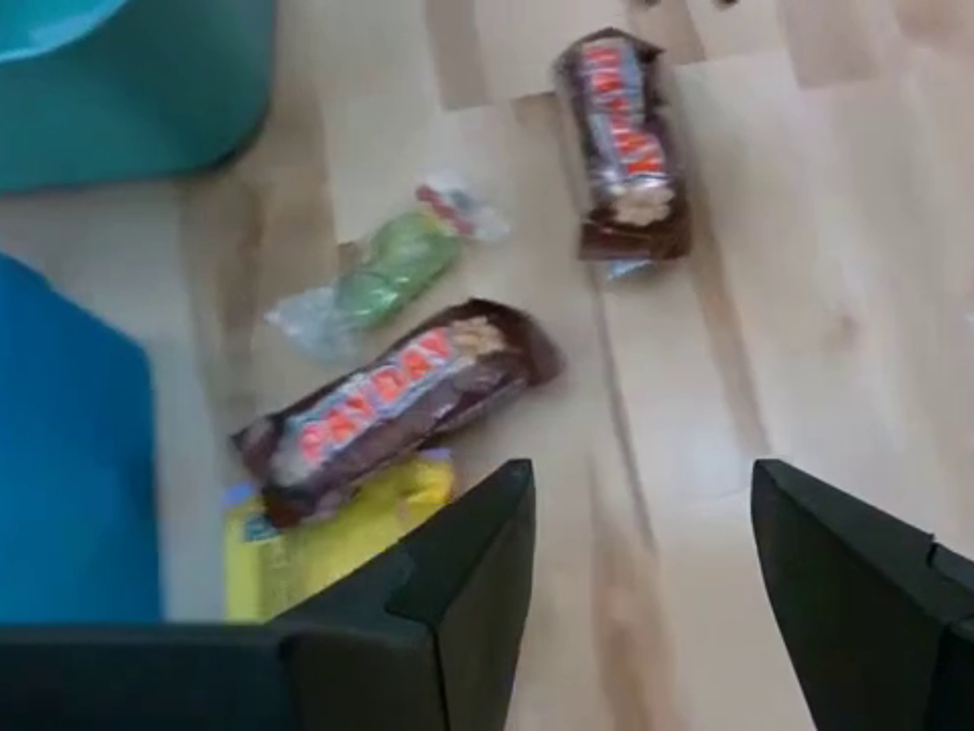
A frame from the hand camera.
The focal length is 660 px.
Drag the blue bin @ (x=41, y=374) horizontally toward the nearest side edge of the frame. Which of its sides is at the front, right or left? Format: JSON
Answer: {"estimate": "left"}
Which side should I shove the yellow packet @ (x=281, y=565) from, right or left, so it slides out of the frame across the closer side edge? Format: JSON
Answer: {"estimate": "right"}
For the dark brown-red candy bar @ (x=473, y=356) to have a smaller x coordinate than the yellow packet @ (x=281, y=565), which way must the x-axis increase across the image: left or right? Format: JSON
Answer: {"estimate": "left"}
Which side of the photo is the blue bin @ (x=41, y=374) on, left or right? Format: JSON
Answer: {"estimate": "left"}
